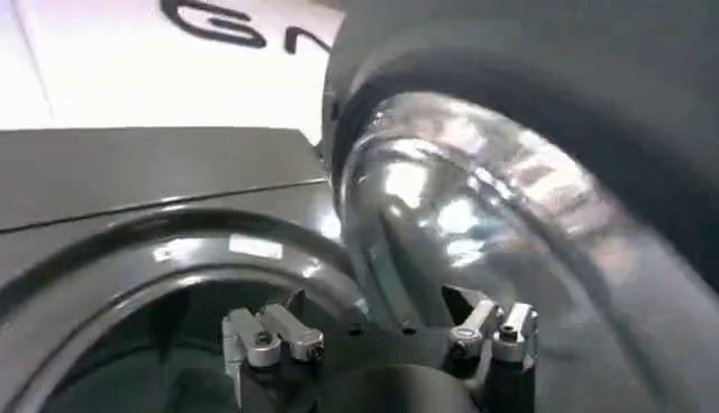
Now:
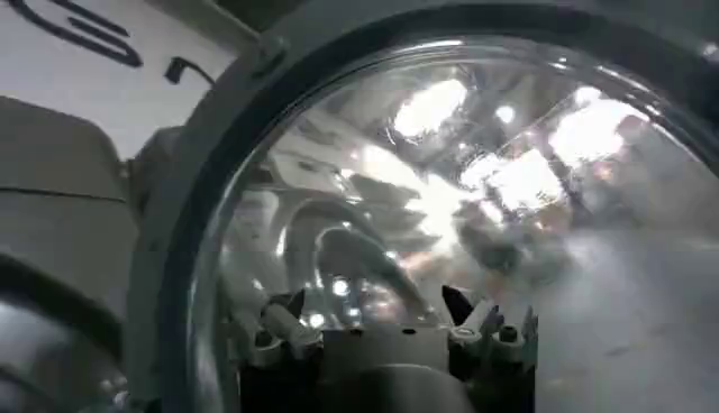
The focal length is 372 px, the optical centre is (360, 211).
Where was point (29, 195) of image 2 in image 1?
[287, 189]
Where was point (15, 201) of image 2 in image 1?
[283, 194]
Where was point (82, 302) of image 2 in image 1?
[330, 250]
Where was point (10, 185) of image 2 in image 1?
[278, 185]
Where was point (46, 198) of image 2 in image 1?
[294, 189]
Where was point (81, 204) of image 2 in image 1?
[310, 190]
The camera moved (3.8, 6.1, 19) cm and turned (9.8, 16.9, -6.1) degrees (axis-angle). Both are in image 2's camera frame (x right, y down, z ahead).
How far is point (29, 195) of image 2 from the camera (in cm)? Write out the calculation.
Same point in image 1: (287, 189)
Lens distortion: small
With the camera's turn undone = (287, 189) rotated by (-9.8, -16.9, 6.1) degrees = (161, 239)
Parallax in x = 161 − 29 = 132 px
Pixels from centre = 161 − 360 = -199 px
Depth = (focal length × move right − pixels from centre × move ahead) ÷ parallax = (372 × 3.8 − (-199) × 19) ÷ 132 = (1413.6 − (-3781)) ÷ 132 = 5194.6 ÷ 132 = 39.4 cm
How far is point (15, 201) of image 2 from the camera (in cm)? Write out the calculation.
Same point in image 1: (283, 194)
Lens distortion: small
With the camera's turn undone = (283, 194) rotated by (-9.8, -16.9, 6.1) degrees = (155, 244)
Parallax in x = 155 − 15 = 140 px
Pixels from centre = 155 − 360 = -205 px
Depth = (focal length × move right − pixels from centre × move ahead) ÷ parallax = (372 × 3.8 − (-205) × 19) ÷ 140 = (1413.6 − (-3895)) ÷ 140 = 5308.6 ÷ 140 = 37.9 cm
